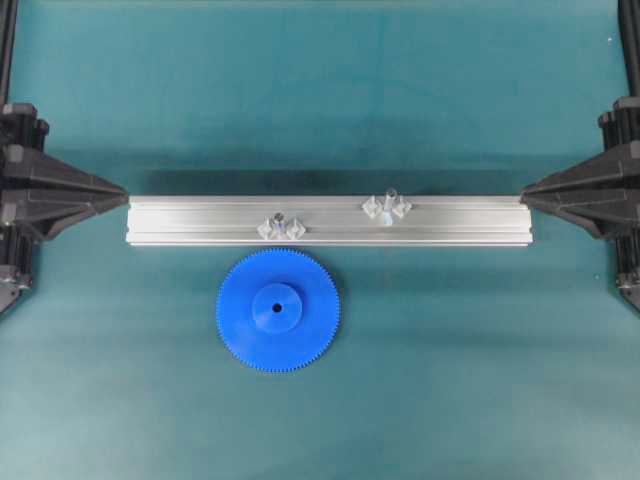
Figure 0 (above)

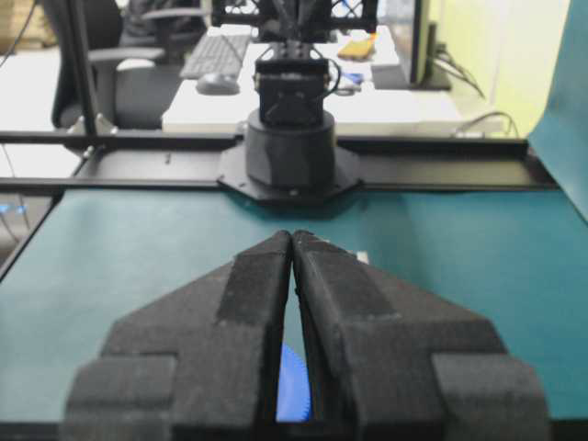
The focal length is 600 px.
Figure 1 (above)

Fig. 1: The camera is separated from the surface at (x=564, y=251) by 68.7 cm.
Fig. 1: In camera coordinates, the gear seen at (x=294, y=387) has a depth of 45.3 cm.
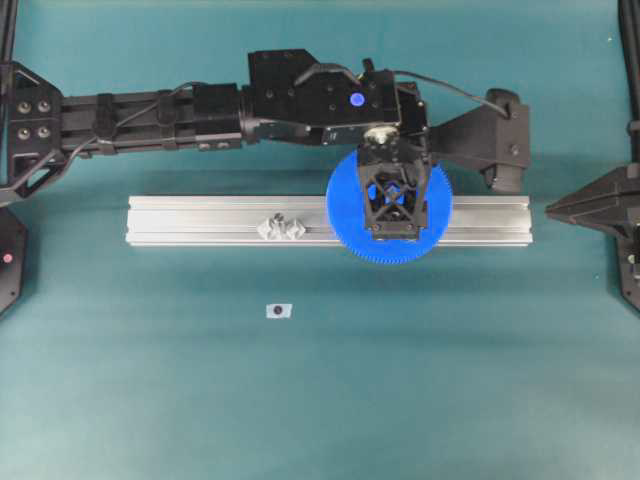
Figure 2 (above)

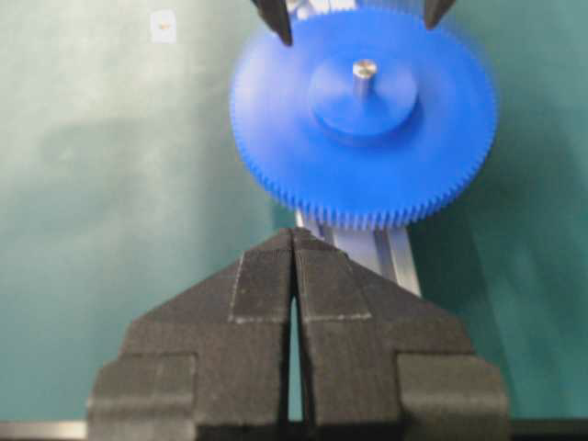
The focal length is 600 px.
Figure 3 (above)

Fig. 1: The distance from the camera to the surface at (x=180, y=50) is 231.5 cm.
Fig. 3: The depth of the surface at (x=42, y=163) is 39.2 cm.
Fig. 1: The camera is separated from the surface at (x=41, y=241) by 69.2 cm.
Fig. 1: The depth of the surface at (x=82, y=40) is 84.9 cm.
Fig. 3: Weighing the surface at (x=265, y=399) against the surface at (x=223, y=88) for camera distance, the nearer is the surface at (x=265, y=399).
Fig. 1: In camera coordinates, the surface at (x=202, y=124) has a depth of 105.9 cm.
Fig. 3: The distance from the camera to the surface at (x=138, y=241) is 36.4 cm.
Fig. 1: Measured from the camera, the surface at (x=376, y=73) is 136.4 cm away.
